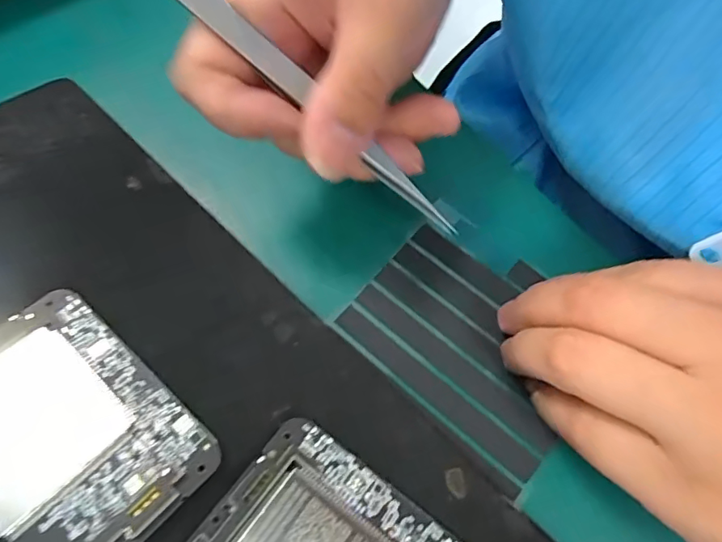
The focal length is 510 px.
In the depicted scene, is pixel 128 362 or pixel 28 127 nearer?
pixel 128 362

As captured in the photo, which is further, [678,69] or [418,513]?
[678,69]

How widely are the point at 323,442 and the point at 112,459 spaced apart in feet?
0.18

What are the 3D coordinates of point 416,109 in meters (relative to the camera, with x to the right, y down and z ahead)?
(0.020, -0.058, 0.185)

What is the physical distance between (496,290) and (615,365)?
2.89 inches

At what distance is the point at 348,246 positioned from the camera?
0.23 metres

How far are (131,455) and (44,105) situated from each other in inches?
5.43

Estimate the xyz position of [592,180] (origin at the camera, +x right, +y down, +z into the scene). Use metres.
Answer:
(0.089, -0.035, 0.198)

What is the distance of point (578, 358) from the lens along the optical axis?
0.471ft

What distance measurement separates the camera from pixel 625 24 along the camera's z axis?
0.17m

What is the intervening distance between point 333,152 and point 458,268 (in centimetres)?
8.3

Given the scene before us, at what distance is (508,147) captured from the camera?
0.936 ft

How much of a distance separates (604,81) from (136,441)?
0.19m

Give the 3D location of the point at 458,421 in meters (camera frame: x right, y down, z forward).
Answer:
(0.036, 0.056, 0.190)

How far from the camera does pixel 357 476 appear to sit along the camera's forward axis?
13.7 centimetres

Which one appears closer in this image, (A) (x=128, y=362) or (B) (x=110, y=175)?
(A) (x=128, y=362)

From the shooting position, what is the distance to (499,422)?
0.615 ft

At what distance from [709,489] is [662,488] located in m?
0.01

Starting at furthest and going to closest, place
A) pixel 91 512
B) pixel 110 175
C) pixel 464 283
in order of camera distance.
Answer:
pixel 464 283
pixel 110 175
pixel 91 512

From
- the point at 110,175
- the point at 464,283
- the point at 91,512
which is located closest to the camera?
the point at 91,512

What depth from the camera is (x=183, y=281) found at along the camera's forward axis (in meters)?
0.16

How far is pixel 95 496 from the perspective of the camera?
0.13 meters

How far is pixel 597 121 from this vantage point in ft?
0.63
